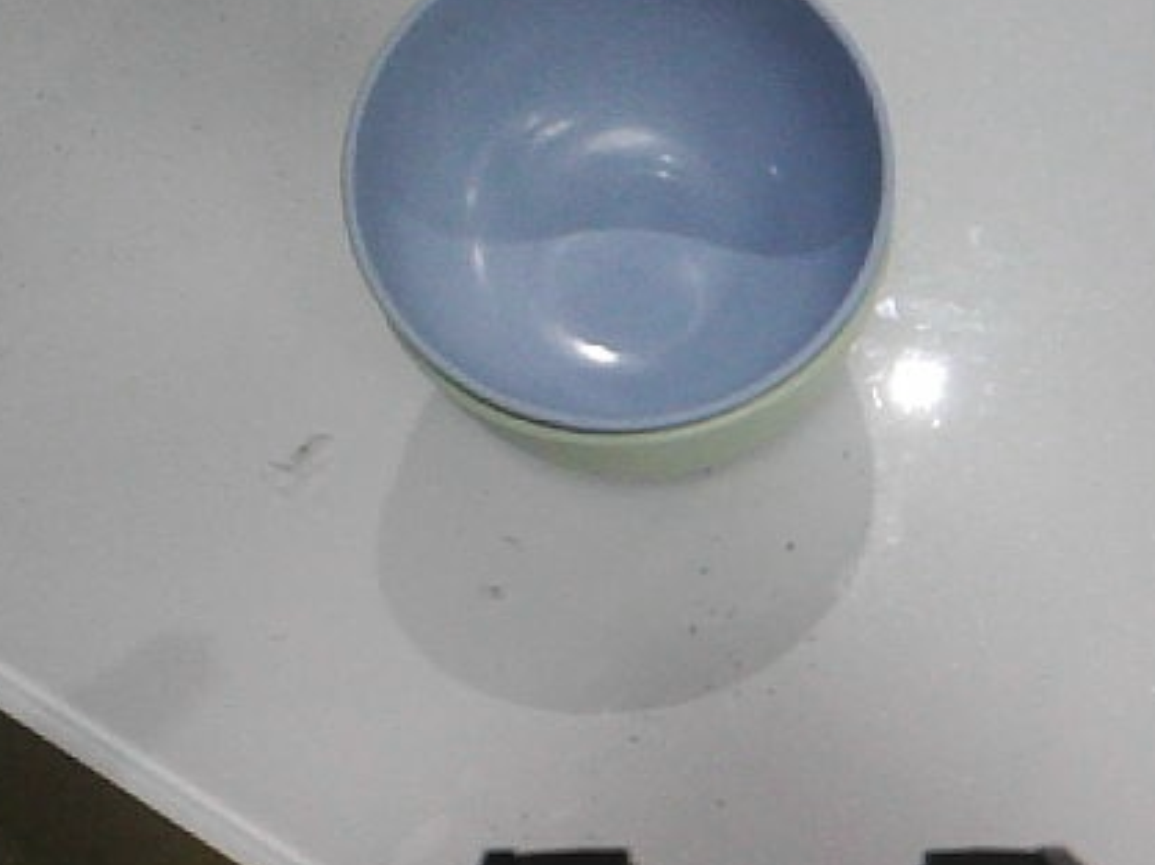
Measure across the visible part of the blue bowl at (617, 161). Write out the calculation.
Physical size ≈ 13.3 cm
Opposite edges: (346, 194), (885, 194)
Size in pixels = 885 - 346 = 539 px
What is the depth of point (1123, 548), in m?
0.370
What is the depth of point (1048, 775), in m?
0.345
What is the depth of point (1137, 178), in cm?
42.3
